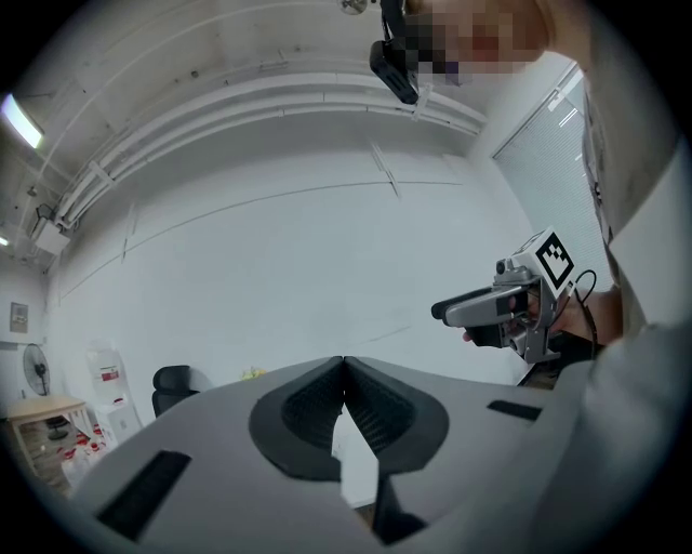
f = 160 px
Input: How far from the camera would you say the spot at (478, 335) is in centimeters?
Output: The spot at (478, 335) has a depth from the camera of 18.2 centimeters.
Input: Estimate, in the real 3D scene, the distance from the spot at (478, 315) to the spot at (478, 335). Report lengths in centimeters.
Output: From the spot at (478, 315) to the spot at (478, 335) it is 5.7 centimeters.
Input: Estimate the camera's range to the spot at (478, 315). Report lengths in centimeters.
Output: Seen from the camera, the spot at (478, 315) lies at a depth of 15.3 centimeters.
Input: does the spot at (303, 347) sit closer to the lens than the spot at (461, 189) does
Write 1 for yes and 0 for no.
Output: 1
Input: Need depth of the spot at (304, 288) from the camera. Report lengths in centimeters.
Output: From the viewpoint of this photo, the spot at (304, 288) is 89.8 centimeters away.
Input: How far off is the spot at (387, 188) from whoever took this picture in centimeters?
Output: The depth of the spot at (387, 188) is 112.1 centimeters.
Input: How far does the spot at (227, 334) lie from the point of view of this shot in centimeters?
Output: The photo places the spot at (227, 334) at a depth of 78.5 centimeters.
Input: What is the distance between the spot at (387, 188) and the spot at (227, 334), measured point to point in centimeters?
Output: In the real scene, the spot at (387, 188) and the spot at (227, 334) are separated by 144.6 centimeters, point to point.
